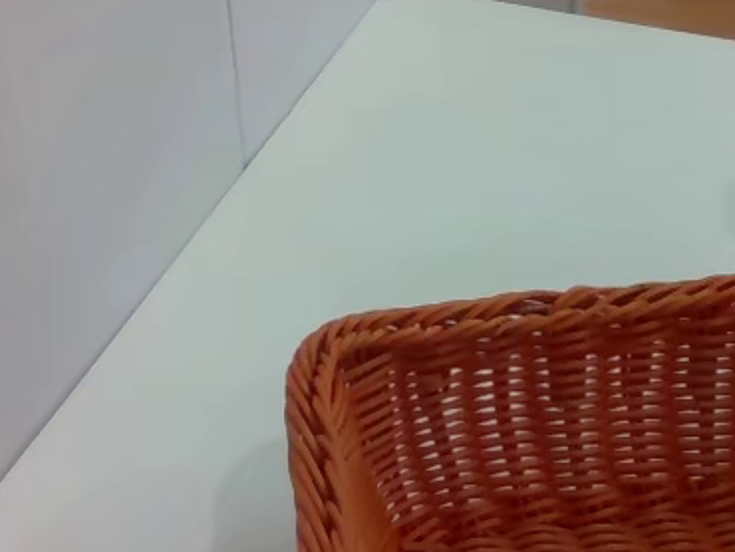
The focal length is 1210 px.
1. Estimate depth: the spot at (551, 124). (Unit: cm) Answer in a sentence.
The distance between the lens and the spot at (551, 124) is 63.8 cm.
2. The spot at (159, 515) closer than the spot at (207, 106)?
Yes
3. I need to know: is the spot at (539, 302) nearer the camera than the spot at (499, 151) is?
Yes
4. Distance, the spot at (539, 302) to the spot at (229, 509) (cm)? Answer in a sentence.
Measured point to point, the spot at (539, 302) and the spot at (229, 509) are 14.0 cm apart.
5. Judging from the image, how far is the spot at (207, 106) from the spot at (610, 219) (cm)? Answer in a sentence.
The spot at (207, 106) and the spot at (610, 219) sit about 19.8 cm from each other.
